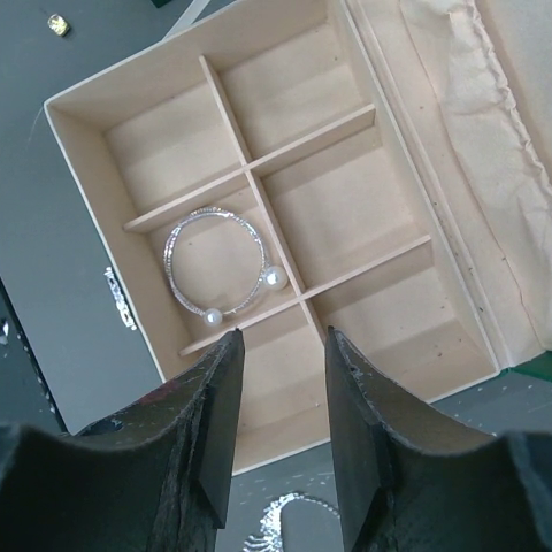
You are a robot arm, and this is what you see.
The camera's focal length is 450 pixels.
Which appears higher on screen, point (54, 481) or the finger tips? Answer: The finger tips
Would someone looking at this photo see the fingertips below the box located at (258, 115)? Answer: Yes
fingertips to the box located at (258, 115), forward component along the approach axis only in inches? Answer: 7.1 inches
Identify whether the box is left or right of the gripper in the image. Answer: Left
